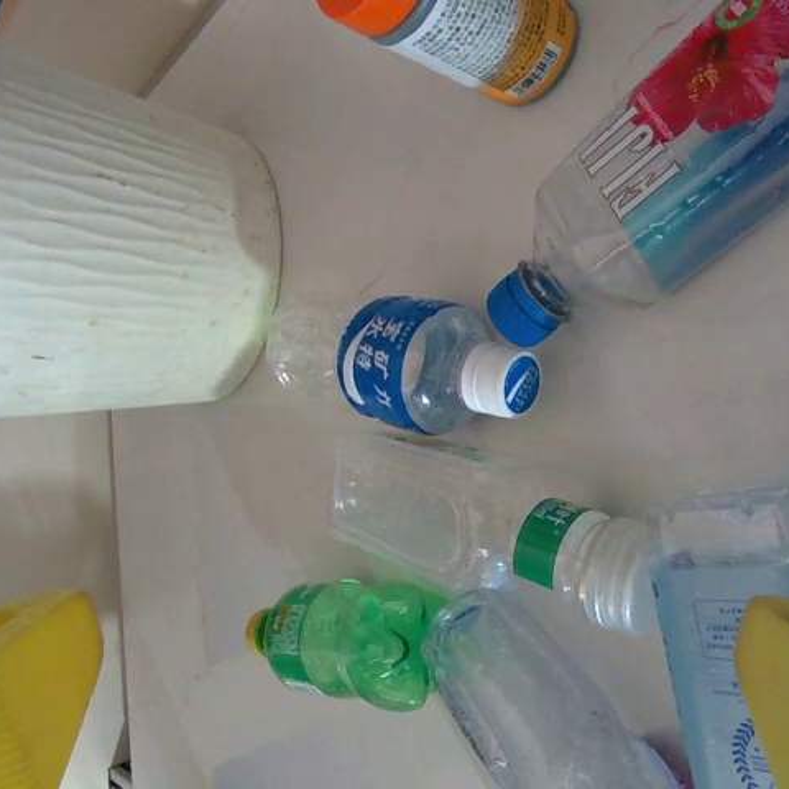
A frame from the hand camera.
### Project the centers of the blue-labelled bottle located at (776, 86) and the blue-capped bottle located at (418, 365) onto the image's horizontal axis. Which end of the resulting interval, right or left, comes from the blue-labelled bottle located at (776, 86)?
Right

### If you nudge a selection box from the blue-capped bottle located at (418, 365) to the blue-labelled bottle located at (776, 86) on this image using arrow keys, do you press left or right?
Right

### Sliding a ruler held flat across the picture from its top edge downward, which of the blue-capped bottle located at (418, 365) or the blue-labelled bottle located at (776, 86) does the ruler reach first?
The blue-labelled bottle

